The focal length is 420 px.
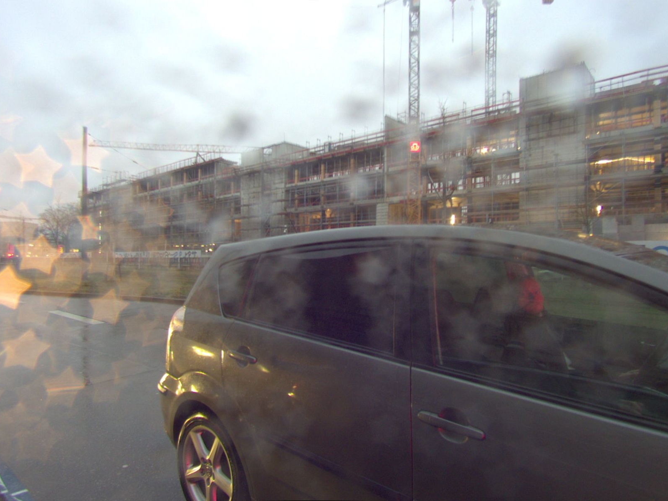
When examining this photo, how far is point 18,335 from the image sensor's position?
24.7ft

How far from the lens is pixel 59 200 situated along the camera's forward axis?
29478 millimetres

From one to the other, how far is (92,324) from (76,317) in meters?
1.48

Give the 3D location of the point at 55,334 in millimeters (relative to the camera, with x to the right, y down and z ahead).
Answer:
(-5245, 1535, 7615)

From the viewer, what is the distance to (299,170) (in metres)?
65.6

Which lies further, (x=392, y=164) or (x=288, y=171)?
(x=288, y=171)

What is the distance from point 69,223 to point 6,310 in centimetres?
2264

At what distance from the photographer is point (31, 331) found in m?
7.85

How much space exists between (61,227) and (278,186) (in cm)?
3922

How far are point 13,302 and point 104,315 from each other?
5.71 meters

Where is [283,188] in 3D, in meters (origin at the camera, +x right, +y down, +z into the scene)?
(-8.03, -9.59, 65.60)

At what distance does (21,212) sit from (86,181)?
14.7 meters

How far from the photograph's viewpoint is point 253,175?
6851cm

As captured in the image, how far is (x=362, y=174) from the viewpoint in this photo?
183 ft

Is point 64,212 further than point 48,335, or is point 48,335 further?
point 64,212

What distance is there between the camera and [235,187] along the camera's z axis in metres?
74.4

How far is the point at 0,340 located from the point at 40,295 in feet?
29.9

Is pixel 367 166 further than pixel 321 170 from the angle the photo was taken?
Yes

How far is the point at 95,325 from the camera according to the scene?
8.63 meters

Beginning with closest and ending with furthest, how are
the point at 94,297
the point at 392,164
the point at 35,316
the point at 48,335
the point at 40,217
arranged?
the point at 48,335
the point at 35,316
the point at 94,297
the point at 40,217
the point at 392,164

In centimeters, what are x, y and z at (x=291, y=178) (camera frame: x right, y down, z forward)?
(-694, -1138, 6681)

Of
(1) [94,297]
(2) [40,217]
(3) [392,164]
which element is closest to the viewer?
(1) [94,297]

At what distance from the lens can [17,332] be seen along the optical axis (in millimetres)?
7794
